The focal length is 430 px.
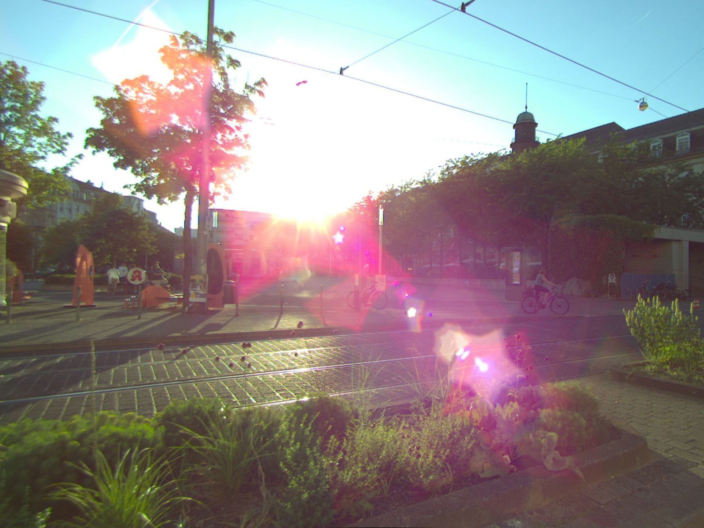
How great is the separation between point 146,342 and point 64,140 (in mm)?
16644

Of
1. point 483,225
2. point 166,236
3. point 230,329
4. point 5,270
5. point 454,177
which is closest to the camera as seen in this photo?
point 230,329

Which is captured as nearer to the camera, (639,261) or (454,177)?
(639,261)

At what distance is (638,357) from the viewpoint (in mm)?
6289

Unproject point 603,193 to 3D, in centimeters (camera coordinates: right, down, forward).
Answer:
(2334, -623, 3860)

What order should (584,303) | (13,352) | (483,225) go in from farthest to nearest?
(483,225) > (584,303) > (13,352)

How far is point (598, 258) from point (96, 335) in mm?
26343

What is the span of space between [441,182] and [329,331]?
34.2 meters

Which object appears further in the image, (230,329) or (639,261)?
(639,261)

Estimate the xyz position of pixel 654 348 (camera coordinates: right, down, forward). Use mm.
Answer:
(4303, 1155, 5863)

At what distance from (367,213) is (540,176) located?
74.9ft

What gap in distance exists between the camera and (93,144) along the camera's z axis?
15.3 meters

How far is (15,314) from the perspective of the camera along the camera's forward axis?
13015 mm

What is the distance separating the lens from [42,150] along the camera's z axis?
20229mm

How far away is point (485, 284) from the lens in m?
34.7

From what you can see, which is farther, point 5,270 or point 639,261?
point 639,261

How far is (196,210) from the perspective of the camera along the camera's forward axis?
47.2 feet

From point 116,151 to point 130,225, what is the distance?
17.0 metres

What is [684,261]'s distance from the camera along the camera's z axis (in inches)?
1453

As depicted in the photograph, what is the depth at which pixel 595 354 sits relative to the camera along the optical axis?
7622mm

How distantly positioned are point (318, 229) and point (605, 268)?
58477 mm

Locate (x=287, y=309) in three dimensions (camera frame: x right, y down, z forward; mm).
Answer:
(-2239, 1534, 15351)

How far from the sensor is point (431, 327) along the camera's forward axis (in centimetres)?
1123
